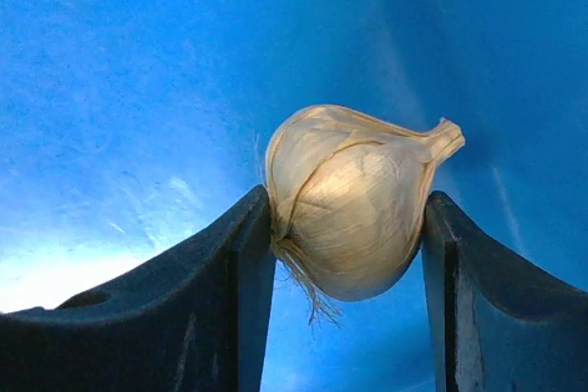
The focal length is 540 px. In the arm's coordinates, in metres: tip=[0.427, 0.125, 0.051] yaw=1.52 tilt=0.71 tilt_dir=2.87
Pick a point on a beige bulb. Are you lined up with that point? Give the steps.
Beige bulb: pixel (350, 166)
Spot straight below the gripper: (352, 203)
Gap right in the picture ≈ -0.004 m
Gap up in the picture ≈ 0.016 m
Picture right, in the arm's axes = (cos(yaw), sin(yaw)) = (cos(1.52), sin(1.52)) = (0.051, 0.999)
Picture up, in the arm's axes = (-sin(yaw), cos(yaw)) = (-0.999, 0.051)
Move = gap right × picture right + gap up × picture up = -0.004 × (0.051, 0.999) + 0.016 × (-0.999, 0.051) = (-0.016, -0.003) m
New position = tip + move = (0.427, 0.125) + (-0.016, -0.003) = (0.411, 0.122) m
Distance to move = √((-0.016)² + (-0.003)²) = 0.016 m
Lined up (within 0.02 m)? 0.016 < 0.02, so yes
